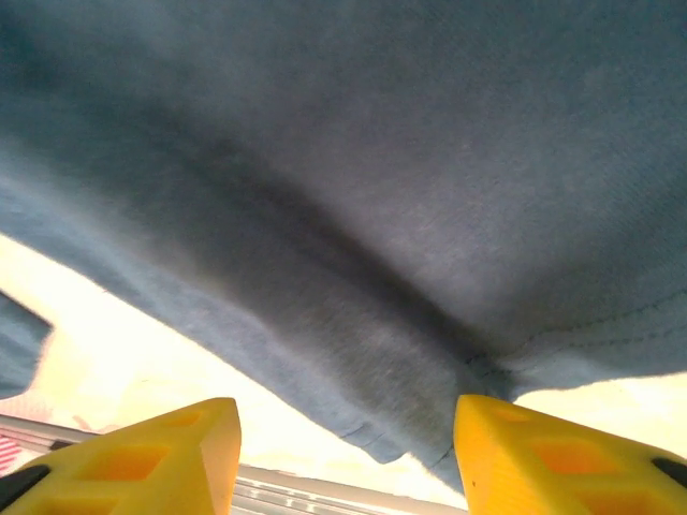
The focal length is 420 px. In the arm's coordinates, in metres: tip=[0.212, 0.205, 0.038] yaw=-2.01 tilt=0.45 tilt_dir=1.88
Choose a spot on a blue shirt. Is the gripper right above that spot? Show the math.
Blue shirt: pixel (376, 161)
Where the gripper would land: (367, 357)
Error right in the image ≈ -0.004 m
Error up in the image ≈ 0.047 m
Image right, in the arm's axes = (cos(yaw), sin(yaw)) = (cos(-2.01), sin(-2.01)) = (-0.425, -0.905)
Image up, in the arm's axes = (-sin(yaw), cos(yaw)) = (0.905, -0.425)
Move = error right × image right + error up × image up = -0.004 × (-0.425, -0.905) + 0.047 × (0.905, -0.425) = (0.044, -0.016) m
Goal = tip + move = (0.212, 0.205) + (0.044, -0.016) = (0.256, 0.189) m
Distance to move = √(0.044² + (-0.016)²) = 0.047 m
Lined up (within 0.02 m)? 0.047 ≥ 0.02, so no
